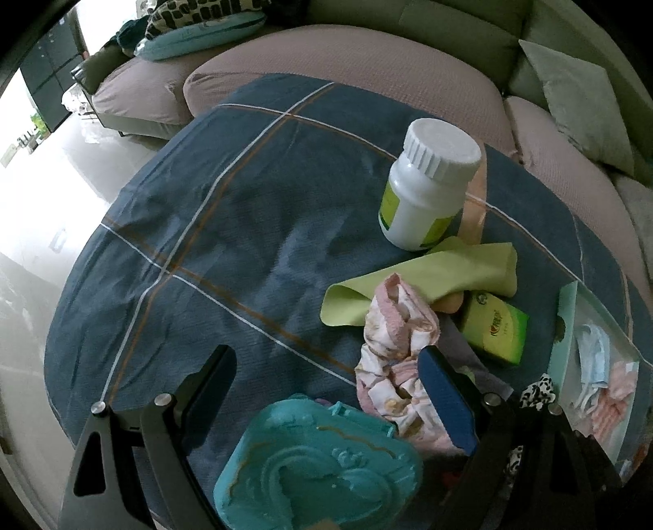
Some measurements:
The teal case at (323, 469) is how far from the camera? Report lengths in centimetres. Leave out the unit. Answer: 7.6
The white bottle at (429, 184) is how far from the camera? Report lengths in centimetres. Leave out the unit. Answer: 13.7
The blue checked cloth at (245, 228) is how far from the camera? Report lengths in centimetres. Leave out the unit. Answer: 19.7
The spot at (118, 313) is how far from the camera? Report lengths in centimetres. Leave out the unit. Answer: 16.0
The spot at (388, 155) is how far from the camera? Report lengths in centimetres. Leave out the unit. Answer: 23.6
